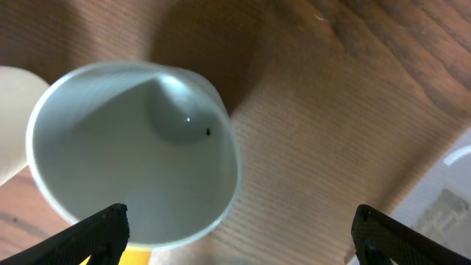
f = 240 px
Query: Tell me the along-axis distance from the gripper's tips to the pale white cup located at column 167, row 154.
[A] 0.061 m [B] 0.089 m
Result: [A] 0.061 m
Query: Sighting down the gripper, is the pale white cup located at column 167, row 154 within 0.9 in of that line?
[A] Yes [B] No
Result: [B] No
